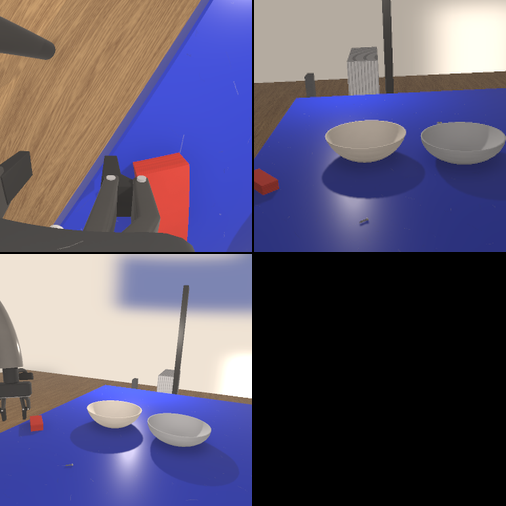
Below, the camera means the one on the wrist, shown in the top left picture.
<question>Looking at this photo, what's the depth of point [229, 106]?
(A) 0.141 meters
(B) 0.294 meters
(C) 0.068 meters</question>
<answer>(A)</answer>
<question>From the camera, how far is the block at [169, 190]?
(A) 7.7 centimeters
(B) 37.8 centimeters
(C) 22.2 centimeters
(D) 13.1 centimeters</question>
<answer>(D)</answer>
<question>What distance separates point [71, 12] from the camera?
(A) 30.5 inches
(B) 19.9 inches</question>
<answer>(A)</answer>
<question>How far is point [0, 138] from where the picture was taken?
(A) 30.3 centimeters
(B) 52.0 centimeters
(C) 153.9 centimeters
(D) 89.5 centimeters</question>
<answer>(D)</answer>
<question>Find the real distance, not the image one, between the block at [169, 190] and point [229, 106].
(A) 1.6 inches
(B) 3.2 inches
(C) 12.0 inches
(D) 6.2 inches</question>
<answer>(B)</answer>
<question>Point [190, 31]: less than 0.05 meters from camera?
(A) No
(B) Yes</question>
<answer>(A)</answer>
